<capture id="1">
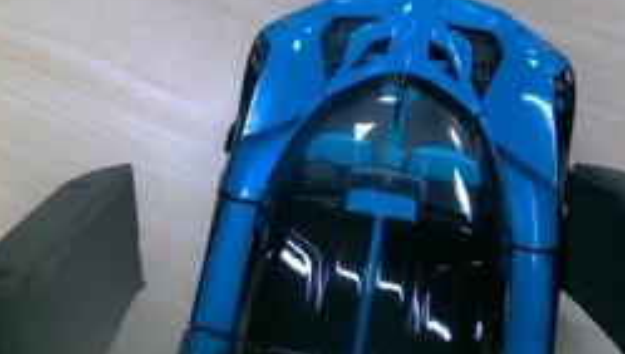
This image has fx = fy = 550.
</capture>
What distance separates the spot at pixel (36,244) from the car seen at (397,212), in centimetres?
Just about 4.9 centimeters.
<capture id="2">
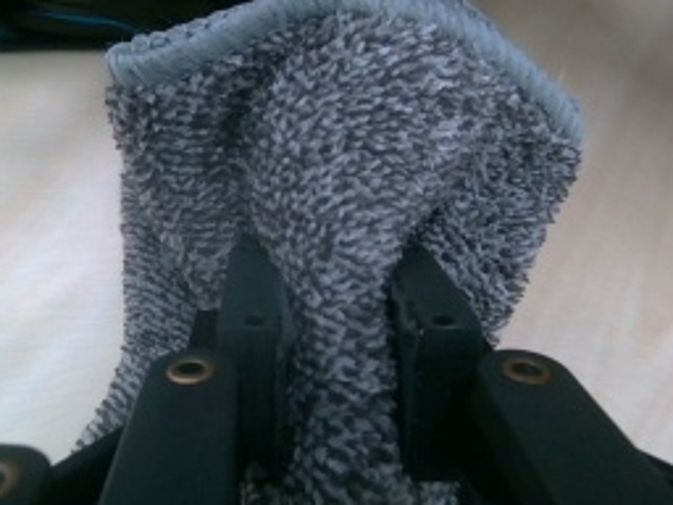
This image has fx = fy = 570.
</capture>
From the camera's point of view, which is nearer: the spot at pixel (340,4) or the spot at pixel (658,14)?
the spot at pixel (340,4)
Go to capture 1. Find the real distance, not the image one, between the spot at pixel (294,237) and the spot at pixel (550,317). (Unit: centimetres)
Best guess: 3.9 centimeters.
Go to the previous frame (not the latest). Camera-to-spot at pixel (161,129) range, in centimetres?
Estimated at 14.1 centimeters.
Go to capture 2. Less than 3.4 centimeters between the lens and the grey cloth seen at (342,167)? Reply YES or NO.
NO.
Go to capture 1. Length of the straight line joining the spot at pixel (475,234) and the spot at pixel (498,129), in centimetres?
Somewhere around 1.8 centimeters.
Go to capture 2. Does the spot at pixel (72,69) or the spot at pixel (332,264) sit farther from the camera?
the spot at pixel (72,69)
